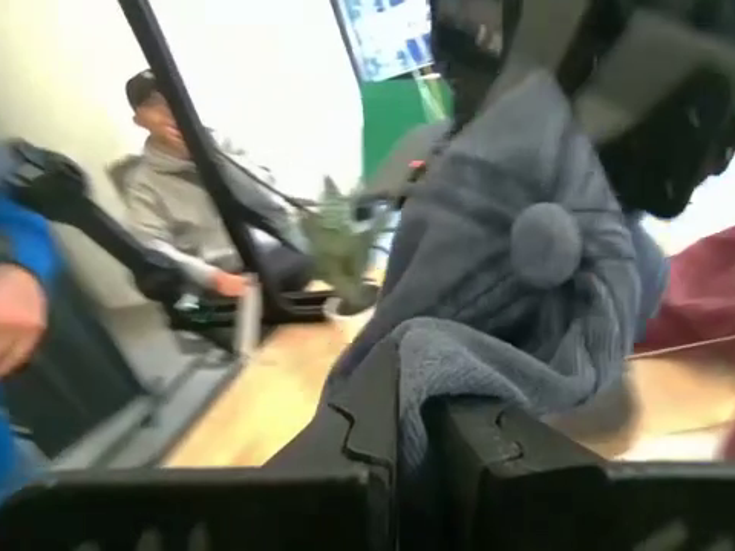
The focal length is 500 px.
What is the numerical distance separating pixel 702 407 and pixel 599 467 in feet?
1.739

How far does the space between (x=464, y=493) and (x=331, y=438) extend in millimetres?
20

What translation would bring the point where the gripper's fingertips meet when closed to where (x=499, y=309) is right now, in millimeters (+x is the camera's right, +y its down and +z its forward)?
(22, -11, 7)

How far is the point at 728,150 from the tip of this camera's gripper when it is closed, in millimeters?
117

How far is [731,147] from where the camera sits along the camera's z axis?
14.6cm

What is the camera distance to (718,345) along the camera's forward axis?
1.577ft

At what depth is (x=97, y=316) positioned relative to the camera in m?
2.508

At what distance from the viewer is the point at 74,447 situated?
93.14 inches

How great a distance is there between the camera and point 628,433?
467 mm

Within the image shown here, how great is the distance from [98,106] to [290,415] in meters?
2.924

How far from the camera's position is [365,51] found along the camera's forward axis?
10.939 ft

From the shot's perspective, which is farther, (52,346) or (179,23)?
(179,23)

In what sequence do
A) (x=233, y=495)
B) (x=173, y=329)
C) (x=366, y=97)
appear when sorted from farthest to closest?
(x=366, y=97), (x=173, y=329), (x=233, y=495)

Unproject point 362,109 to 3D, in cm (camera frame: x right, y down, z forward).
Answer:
(-3.8, -115.5, 345.6)

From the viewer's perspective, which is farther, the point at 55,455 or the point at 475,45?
the point at 55,455

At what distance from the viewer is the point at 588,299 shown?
117 mm

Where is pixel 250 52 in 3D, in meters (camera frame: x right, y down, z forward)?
(-0.773, -1.470, 3.256)

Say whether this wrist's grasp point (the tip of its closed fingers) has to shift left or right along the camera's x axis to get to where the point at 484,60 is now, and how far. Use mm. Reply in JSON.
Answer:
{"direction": "right", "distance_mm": 39}

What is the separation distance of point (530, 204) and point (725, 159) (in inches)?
2.84

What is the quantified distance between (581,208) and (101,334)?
2.820 metres

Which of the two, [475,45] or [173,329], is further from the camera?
[173,329]

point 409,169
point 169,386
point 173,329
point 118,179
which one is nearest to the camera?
point 173,329

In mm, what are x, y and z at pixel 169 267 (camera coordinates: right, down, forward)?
(-399, -17, 992)

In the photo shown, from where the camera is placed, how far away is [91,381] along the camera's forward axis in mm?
2467

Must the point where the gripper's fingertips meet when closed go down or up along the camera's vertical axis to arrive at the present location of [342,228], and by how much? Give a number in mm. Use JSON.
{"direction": "up", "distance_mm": 79}

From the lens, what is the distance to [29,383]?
2.152 meters
